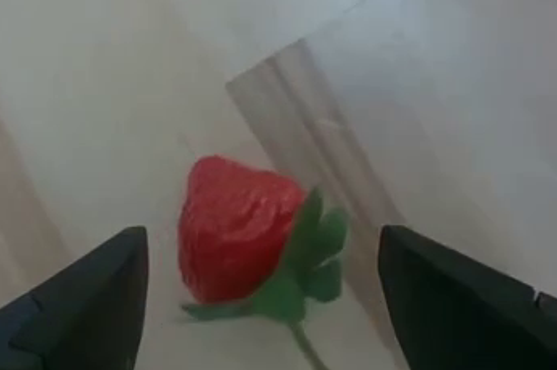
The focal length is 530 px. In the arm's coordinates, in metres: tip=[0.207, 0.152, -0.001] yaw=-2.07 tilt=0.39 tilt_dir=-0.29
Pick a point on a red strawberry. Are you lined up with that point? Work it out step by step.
Red strawberry: pixel (243, 200)
Going straight down, the gripper lands at: (267, 245)
Offset right in the image ≈ -0.004 m
Offset up in the image ≈ 0.010 m
Image right, in the arm's axes = (cos(yaw), sin(yaw)) = (cos(-2.07), sin(-2.07)) = (-0.479, -0.878)
Image up, in the arm's axes = (-sin(yaw), cos(yaw)) = (0.878, -0.479)
Move = offset right * image right + offset up * image up = -0.004 * (-0.479, -0.878) + 0.010 * (0.878, -0.479) = (0.011, -0.001) m
Goal = tip + move = (0.207, 0.152) + (0.011, -0.001) = (0.218, 0.151) m
Length of the move = sqrt(0.011^2 + (-0.001)^2) = 0.011 m
Lined up (within 0.02 m)? 0.011 < 0.02, so yes
